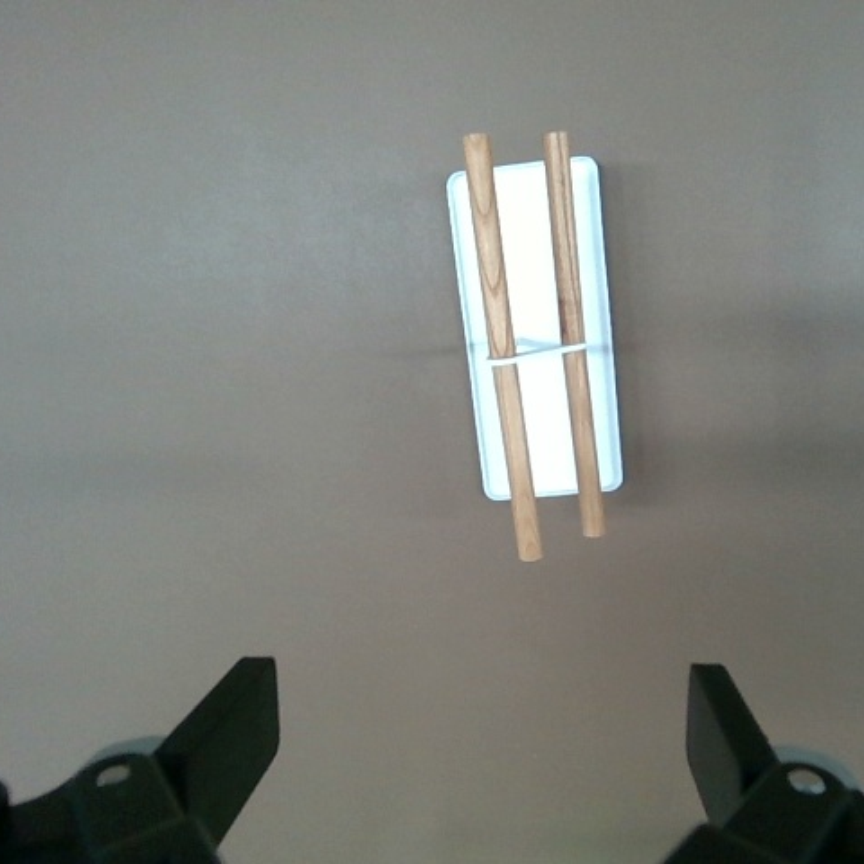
depth to the rack at x=537, y=333: 512 millimeters
EE vertical move in image to aim at the rack at x=537, y=333: up
the rack at x=537, y=333 side relative to gripper (left/right): right
